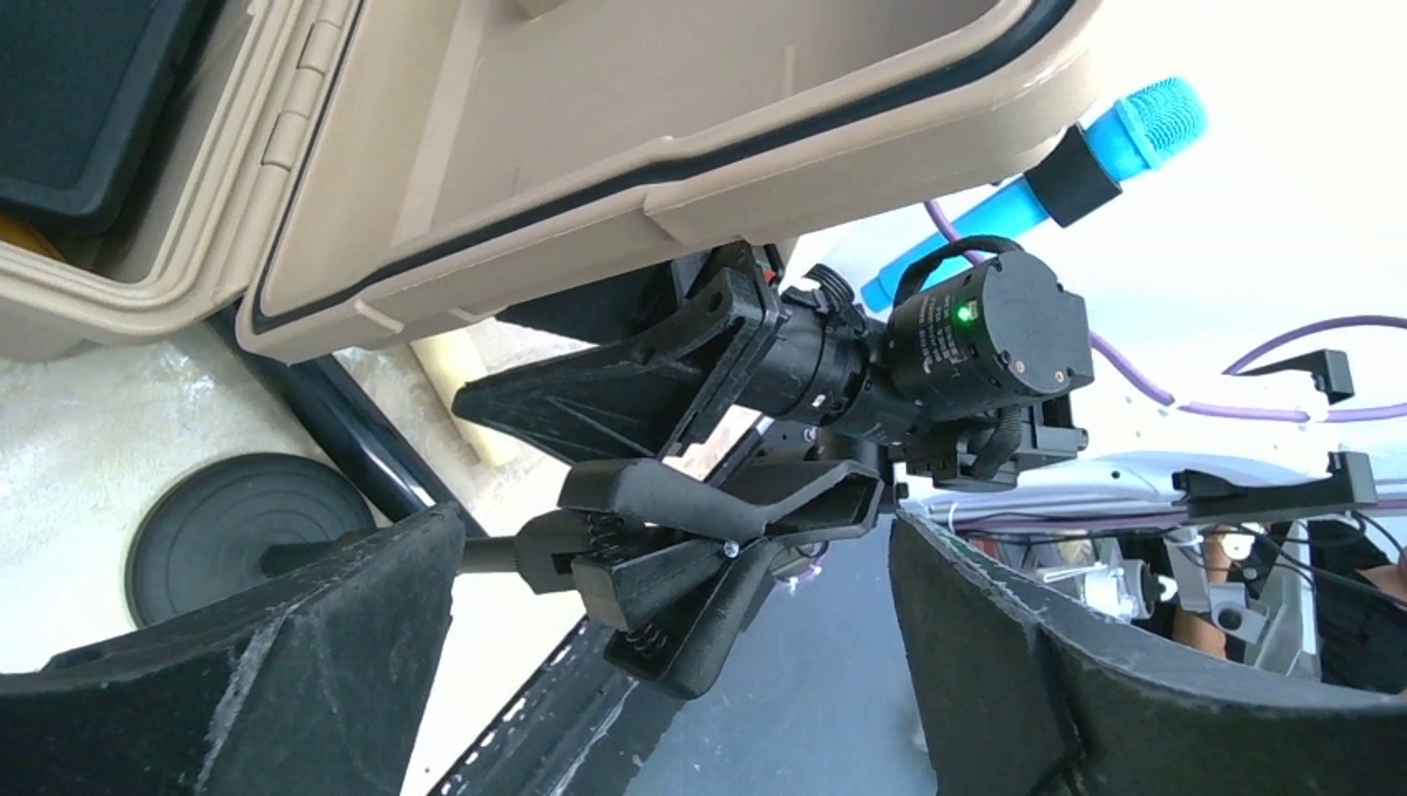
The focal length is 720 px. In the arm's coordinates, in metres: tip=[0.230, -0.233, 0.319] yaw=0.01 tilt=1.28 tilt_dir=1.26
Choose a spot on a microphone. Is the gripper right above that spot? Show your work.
Microphone: at (1150, 125)
Where the gripper would land: (613, 528)
Error right in the image ≈ 0.317 m
Error up in the image ≈ 0.256 m
Image right, in the arm's axes = (cos(yaw), sin(yaw)) = (cos(0.01), sin(0.01)) = (1.000, 0.010)
Image up, in the arm's axes = (-sin(yaw), cos(yaw)) = (-0.010, 1.000)
Move = error right · image right + error up · image up = 0.317 · (1.000, 0.010) + 0.256 · (-0.010, 1.000) = (0.314, 0.259) m
Goal = tip + move = (0.230, -0.233) + (0.314, 0.259) = (0.544, 0.026) m
Length of the move = √(0.314² + 0.259²) = 0.407 m
Lined up (within 0.02 m)? 0.407 ≥ 0.02, so no
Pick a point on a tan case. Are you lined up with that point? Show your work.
Tan case: at (432, 158)
Where the gripper would land: (613, 528)
Error right in the image ≈ -0.016 m
Error up in the image ≈ 0.131 m
Image right, in the arm's axes = (cos(yaw), sin(yaw)) = (cos(0.01), sin(0.01)) = (1.000, 0.010)
Image up, in the arm's axes = (-sin(yaw), cos(yaw)) = (-0.010, 1.000)
Move = error right · image right + error up · image up = -0.016 · (1.000, 0.010) + 0.131 · (-0.010, 1.000) = (-0.017, 0.131) m
Goal = tip + move = (0.230, -0.233) + (-0.017, 0.131) = (0.213, -0.102) m
Length of the move = √((-0.017)² + 0.131²) = 0.132 m
Lined up (within 0.02 m)? 0.132 ≥ 0.02, so no
